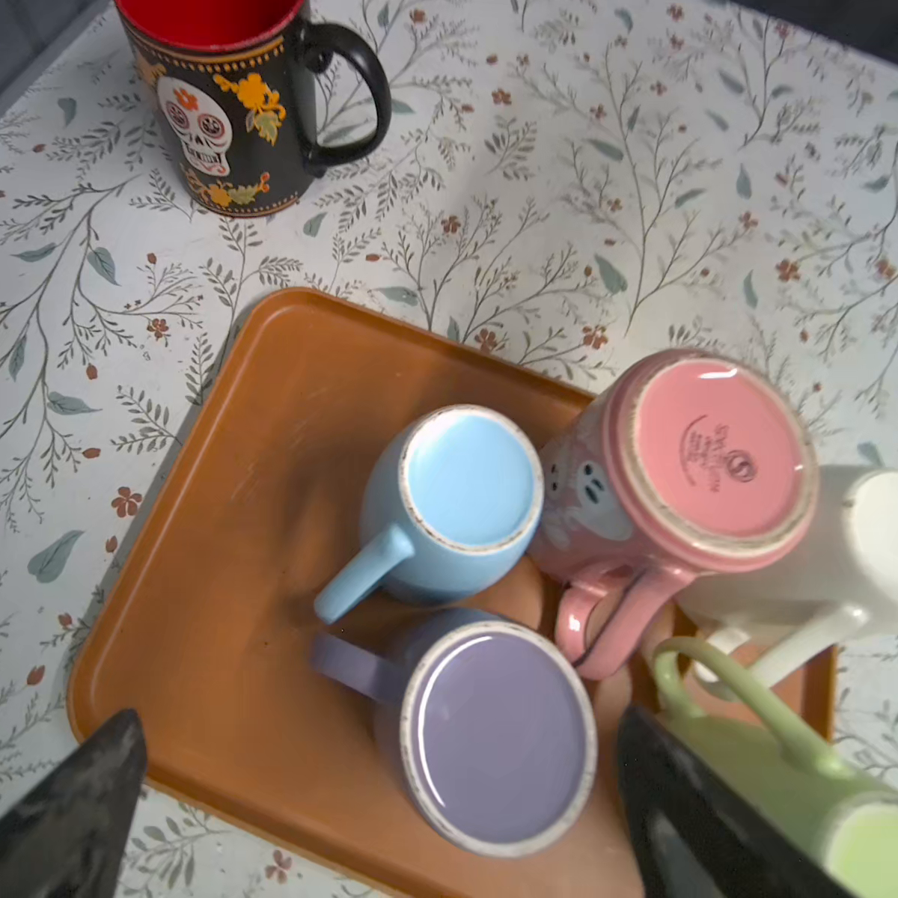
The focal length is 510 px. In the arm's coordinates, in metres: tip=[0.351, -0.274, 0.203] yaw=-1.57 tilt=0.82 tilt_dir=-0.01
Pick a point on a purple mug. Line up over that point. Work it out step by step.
Purple mug: at (500, 734)
Going straight down, the gripper lands at: (370, 692)
Offset right in the picture ≈ 0.048 m
Offset up in the picture ≈ -0.013 m
Picture right, in the arm's axes = (cos(yaw), sin(yaw)) = (cos(-1.57), sin(-1.57)) = (0.001, -1.000)
Picture up, in the arm's axes = (-sin(yaw), cos(yaw)) = (1.000, 0.001)
Move = offset right × picture right + offset up × picture up = 0.048 × (0.001, -1.000) + (-0.013) × (1.000, 0.001) = (-0.013, -0.048) m
New position = tip + move = (0.351, -0.274) + (-0.013, -0.048) = (0.338, -0.322) m
Length of the move = √((-0.013)² + (-0.048)²) = 0.050 m
Lined up to begin with (within 0.02 m)? 0.050 ≥ 0.02, so no
